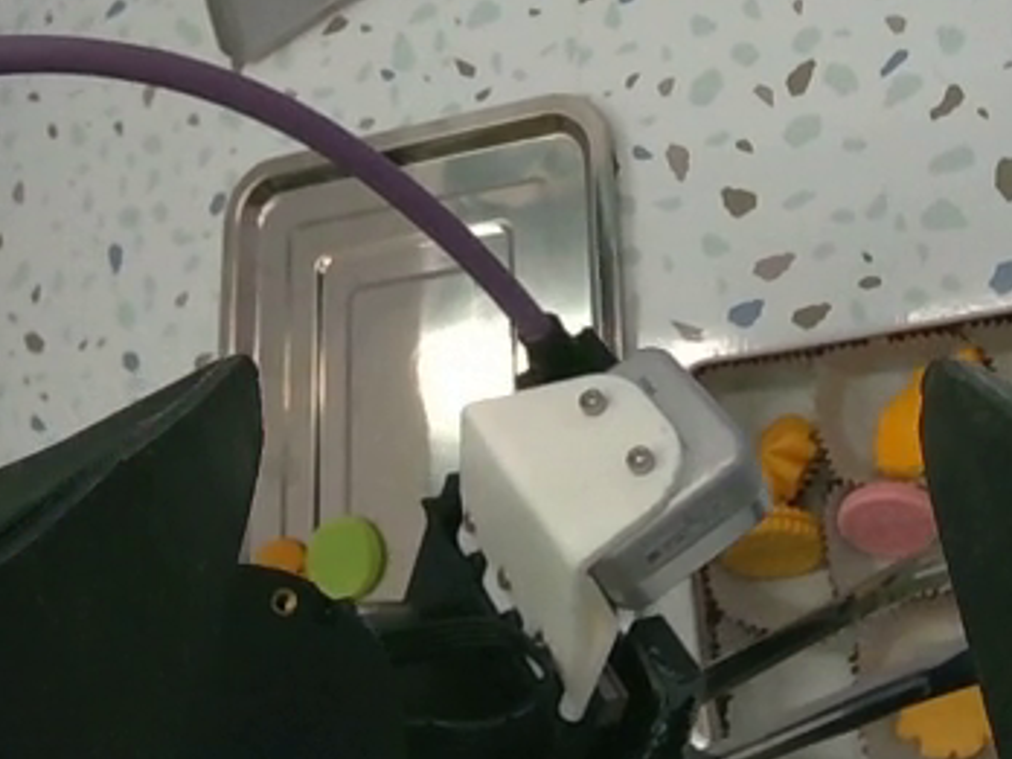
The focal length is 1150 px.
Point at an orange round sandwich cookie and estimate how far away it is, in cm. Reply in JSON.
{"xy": [786, 449], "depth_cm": 49.8}
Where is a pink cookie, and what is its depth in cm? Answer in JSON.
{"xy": [888, 521], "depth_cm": 47.2}
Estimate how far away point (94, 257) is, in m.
0.755
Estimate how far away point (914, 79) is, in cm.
54.4
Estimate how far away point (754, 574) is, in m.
0.505
